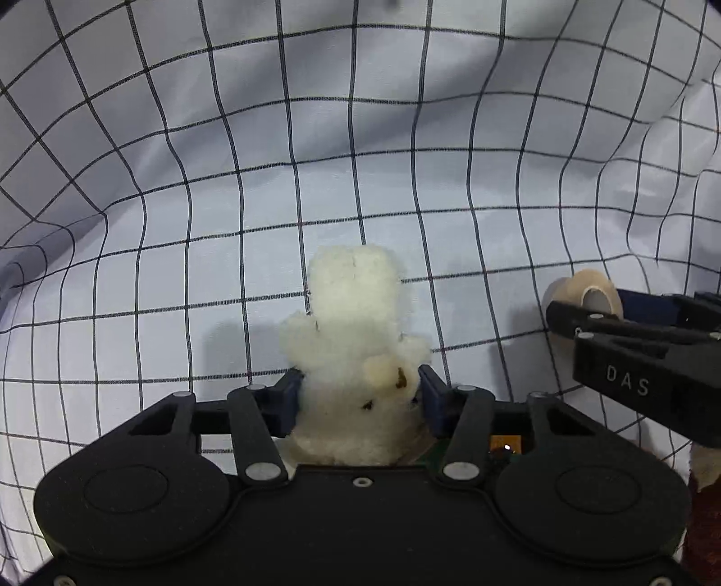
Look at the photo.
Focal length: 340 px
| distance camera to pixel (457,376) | 17.7cm |
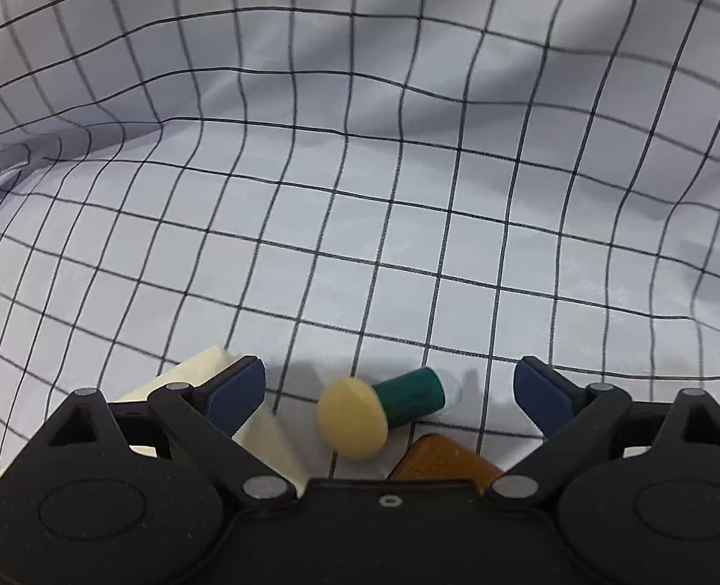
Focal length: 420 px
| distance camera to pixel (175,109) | 27.0cm |
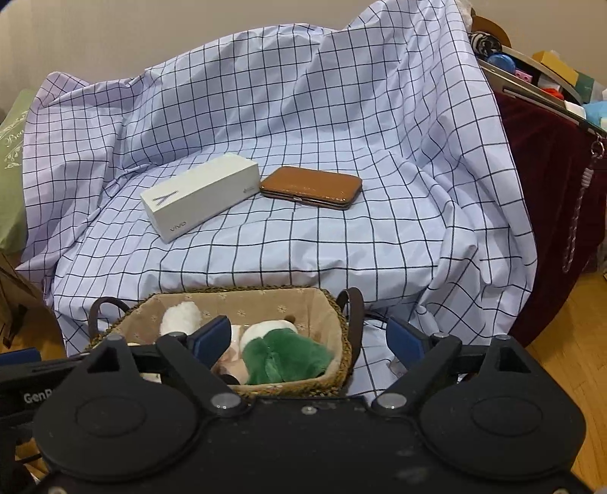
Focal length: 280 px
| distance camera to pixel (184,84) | 49.7cm |
